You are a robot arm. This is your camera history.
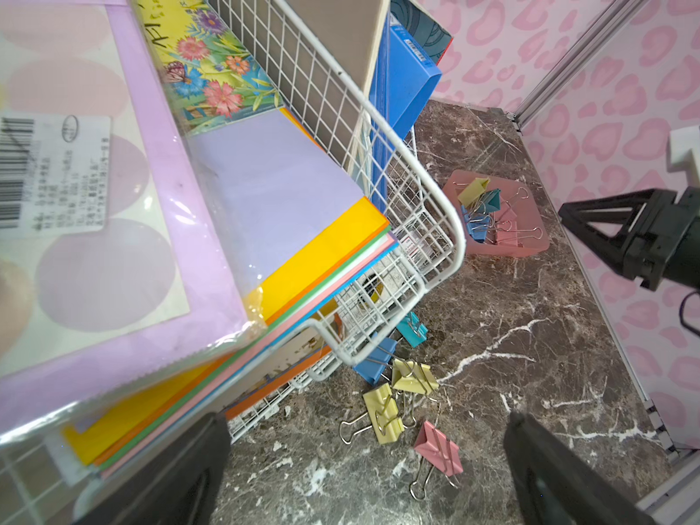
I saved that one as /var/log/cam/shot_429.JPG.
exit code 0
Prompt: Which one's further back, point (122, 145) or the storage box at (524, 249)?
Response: The storage box at (524, 249).

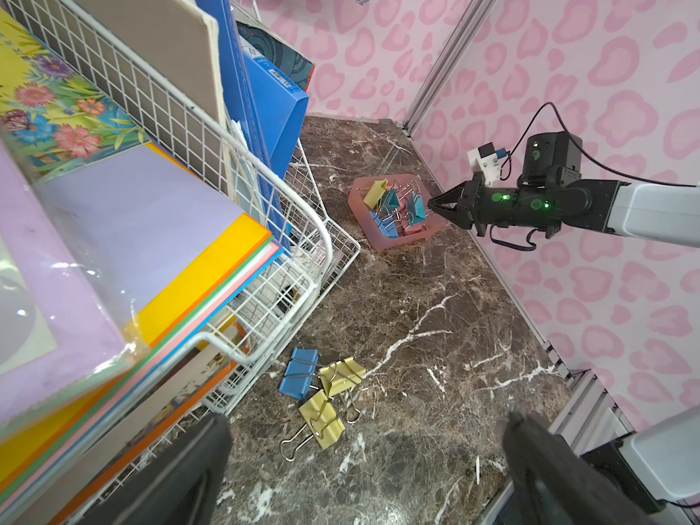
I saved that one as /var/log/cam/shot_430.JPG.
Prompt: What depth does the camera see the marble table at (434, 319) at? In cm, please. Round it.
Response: 49 cm.

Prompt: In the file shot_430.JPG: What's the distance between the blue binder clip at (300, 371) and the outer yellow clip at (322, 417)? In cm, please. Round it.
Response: 5 cm.

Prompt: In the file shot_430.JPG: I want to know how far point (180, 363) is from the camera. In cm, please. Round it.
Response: 17 cm.

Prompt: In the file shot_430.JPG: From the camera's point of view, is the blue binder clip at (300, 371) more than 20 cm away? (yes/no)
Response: Yes.

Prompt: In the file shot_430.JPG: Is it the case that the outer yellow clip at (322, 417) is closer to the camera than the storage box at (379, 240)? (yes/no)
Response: Yes.

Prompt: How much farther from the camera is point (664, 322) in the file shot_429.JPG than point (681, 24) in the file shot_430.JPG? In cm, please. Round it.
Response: 10 cm.

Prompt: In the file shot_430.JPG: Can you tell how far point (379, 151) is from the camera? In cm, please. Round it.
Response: 69 cm.

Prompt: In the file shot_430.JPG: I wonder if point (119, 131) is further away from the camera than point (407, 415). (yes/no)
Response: No.

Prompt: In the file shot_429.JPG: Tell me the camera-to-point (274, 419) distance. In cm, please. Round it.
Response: 30 cm.

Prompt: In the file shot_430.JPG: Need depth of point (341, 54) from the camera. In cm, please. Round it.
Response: 58 cm.

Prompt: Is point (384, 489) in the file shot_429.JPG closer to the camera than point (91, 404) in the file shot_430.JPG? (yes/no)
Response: No.

